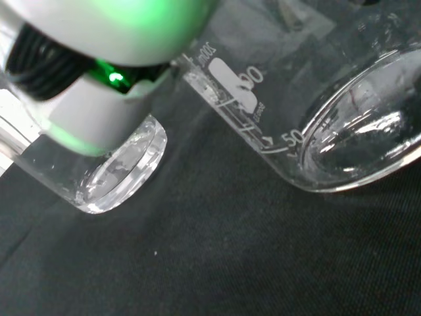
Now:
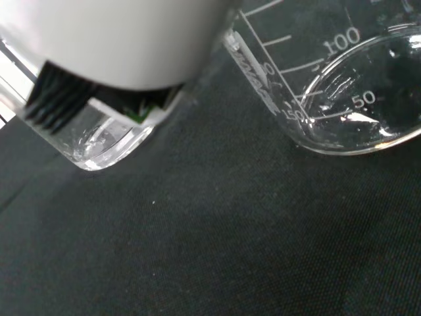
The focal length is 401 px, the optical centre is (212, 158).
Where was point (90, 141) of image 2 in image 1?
[92, 183]
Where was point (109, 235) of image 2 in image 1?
[110, 293]
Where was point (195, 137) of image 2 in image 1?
[200, 175]
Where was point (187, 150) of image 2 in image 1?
[191, 190]
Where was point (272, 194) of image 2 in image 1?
[288, 247]
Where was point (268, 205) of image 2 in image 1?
[285, 262]
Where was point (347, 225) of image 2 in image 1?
[383, 293]
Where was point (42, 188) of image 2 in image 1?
[46, 233]
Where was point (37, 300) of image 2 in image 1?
out of view
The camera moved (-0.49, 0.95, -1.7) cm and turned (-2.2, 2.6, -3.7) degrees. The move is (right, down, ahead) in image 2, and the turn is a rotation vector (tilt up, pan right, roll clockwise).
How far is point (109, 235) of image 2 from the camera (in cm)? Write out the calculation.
Same point in image 1: (110, 293)
Lens distortion: small
Without the rotation = (110, 293) rotated by (2.2, -2.6, 3.7) degrees = (84, 270)
Shift in y = 270 − 235 = 35 px
Pixels from centre = 270 − 158 = 112 px
Depth = (focal length × move down − pixels from centre × move ahead) / shift = (401 × 0.95 − 112 × (-1.7)) / 35 = (380.95 − (-190.4)) / 35 = 571.35 / 35 = 16.3 cm
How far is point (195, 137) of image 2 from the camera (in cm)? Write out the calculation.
Same point in image 1: (200, 175)
Lens distortion: small
Without the rotation = (200, 175) rotated by (2.2, -2.6, 3.7) degrees = (181, 158)
Shift in y = 158 − 137 = 21 px
Pixels from centre = 158 − 158 = 0 px
Depth = (focal length × move down − pixels from centre × move ahead) / shift = (401 × 0.95 − 0 × (-1.7)) / 21 = (380.95 − 0) / 21 = 380.95 / 21 = 18.1 cm
